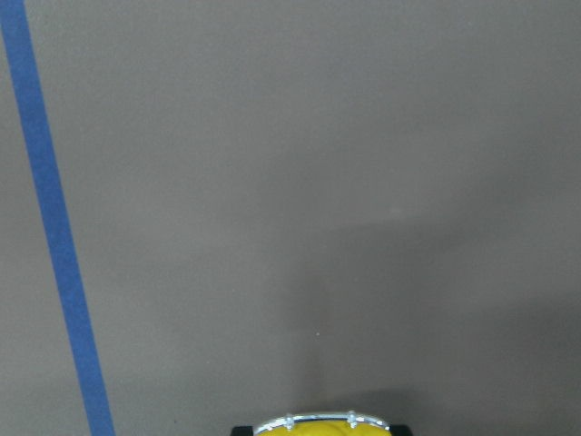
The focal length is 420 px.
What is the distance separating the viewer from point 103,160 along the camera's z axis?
0.555ft

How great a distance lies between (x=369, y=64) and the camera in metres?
0.170

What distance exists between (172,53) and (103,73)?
2.8 cm

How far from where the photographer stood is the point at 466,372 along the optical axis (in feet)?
0.629

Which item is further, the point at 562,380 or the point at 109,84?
the point at 562,380

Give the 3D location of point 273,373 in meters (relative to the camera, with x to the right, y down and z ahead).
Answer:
(-0.007, 0.068, 0.186)

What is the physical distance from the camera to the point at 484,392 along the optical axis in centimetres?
19.4

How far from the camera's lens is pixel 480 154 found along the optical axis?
0.178m

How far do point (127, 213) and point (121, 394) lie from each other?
0.080 m

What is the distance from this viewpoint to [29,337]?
0.177 meters

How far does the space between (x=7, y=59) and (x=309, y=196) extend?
129 millimetres

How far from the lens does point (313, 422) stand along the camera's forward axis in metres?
0.169

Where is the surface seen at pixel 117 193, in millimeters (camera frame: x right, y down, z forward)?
(-70, -11, 171)

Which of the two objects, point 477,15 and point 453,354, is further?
point 453,354

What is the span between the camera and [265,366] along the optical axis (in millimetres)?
185

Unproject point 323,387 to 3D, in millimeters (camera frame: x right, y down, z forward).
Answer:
(15, 75, 188)

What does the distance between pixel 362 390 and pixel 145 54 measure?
169mm

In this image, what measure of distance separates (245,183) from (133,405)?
4.28 inches

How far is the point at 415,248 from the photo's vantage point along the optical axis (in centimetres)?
18.2
